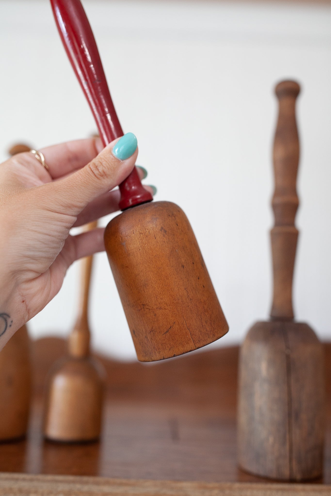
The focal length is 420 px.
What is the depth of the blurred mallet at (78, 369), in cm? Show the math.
Opposite edges: (87, 256), (71, 442)
Physical size ≈ 25.0 cm
Size in the image = √((87 − 71)² + (442 − 256)²) = 187 px
Depth = focal length × physical size ÷ size in the image = 420 × 25.0 ÷ 187 = 56.1 cm
